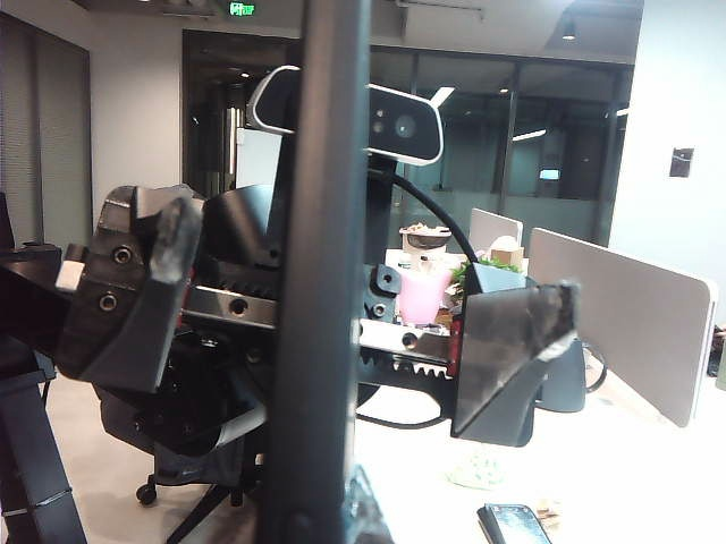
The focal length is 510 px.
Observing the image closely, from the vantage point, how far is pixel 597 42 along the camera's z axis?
4888mm

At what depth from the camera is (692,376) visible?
1.080 m

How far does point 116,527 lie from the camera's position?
69.13 inches

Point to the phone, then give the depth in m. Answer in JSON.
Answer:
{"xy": [517, 526], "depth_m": 0.743}

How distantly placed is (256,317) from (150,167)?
5502 millimetres

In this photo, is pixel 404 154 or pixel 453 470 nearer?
pixel 404 154

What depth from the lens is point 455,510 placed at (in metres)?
0.799

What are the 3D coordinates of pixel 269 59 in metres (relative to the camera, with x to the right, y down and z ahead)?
(-0.993, -2.086, 5.125)

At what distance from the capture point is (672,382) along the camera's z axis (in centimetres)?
115.1

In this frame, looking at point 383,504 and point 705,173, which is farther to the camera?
point 705,173

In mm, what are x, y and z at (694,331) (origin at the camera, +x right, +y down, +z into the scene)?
(674, 127, 1075)

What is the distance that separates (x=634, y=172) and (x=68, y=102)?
15.741ft

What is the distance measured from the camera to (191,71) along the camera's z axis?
5.135 meters

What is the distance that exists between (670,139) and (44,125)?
4.896 metres

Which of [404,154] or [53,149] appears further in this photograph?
[53,149]

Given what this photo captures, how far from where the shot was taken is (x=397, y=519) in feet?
2.518

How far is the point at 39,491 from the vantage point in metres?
0.416

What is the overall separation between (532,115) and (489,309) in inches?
218.49
